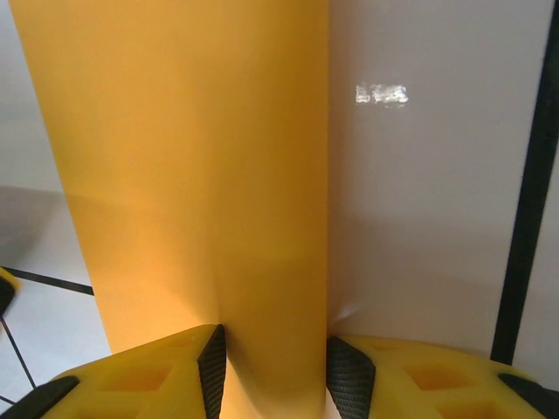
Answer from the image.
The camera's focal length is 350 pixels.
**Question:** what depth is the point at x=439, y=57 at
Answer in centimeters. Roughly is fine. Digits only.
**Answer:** 5

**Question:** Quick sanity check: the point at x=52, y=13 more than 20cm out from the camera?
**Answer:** no

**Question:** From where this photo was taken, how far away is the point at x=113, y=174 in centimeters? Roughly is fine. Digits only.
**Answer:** 8

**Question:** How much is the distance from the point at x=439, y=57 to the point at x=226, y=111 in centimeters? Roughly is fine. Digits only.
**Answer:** 4

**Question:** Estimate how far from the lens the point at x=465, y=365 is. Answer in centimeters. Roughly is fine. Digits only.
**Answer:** 7

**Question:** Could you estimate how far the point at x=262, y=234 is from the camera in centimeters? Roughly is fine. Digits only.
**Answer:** 7

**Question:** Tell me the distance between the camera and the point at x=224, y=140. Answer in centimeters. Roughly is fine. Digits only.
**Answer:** 7

